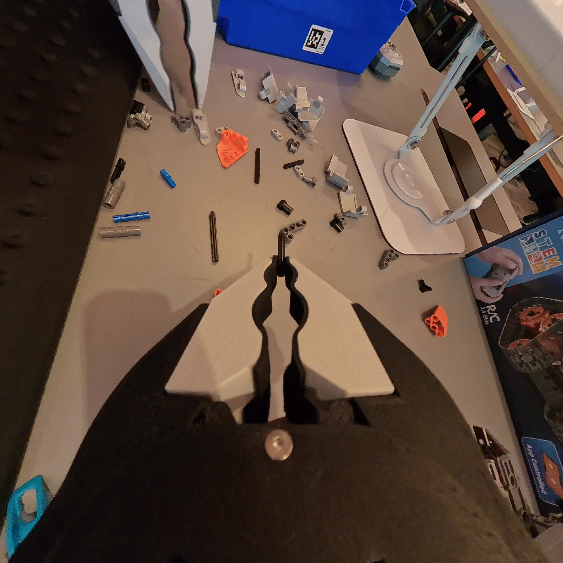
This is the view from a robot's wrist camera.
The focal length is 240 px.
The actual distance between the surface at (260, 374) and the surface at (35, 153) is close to 200 mm.
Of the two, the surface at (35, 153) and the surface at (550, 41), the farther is the surface at (550, 41).
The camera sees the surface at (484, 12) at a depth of 220 mm.
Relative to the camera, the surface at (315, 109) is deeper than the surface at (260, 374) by 245 mm.
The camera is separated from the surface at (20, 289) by 124 mm.
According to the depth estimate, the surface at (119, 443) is 53 mm from the camera.
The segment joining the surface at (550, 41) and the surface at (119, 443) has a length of 342 mm.
